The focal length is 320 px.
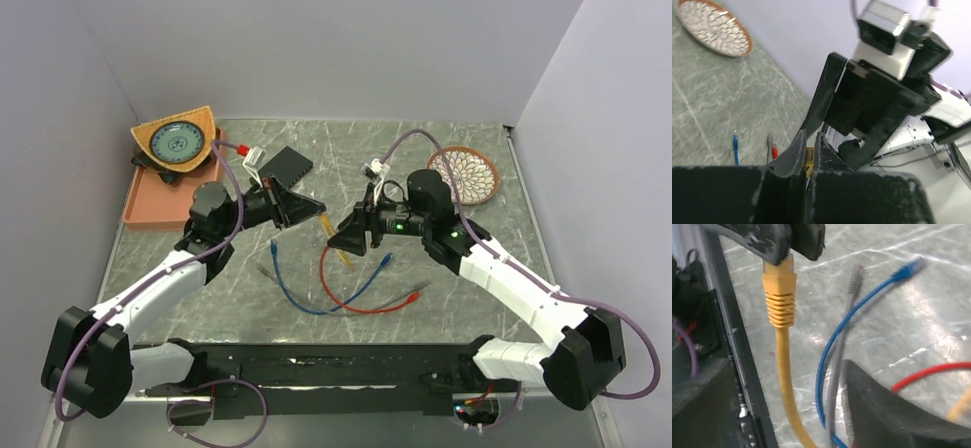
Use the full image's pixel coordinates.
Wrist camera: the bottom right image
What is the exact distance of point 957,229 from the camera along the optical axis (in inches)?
15.77

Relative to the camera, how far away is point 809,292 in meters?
0.459

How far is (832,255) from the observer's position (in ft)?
1.522

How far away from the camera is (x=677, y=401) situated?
90mm

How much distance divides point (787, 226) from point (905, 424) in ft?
0.232

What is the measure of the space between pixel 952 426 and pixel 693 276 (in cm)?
56.5

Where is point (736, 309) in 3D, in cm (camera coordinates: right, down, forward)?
(-13.9, -4.3, 50.8)

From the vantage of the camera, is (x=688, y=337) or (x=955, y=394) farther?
(x=688, y=337)

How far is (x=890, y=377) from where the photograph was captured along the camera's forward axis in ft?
1.226

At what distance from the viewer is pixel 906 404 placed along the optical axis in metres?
0.095

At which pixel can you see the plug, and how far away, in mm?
(780, 294), 123 mm

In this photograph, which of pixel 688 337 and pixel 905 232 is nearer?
pixel 905 232

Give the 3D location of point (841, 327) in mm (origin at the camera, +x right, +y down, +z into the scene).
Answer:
(25, -11, 404)

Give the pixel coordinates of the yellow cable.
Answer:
(792, 402)

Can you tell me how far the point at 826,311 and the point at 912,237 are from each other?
15.0cm

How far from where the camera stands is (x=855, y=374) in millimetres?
123

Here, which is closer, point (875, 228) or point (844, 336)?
point (844, 336)

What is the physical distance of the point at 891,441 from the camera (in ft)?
0.232

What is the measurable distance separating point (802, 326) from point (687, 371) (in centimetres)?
20.6
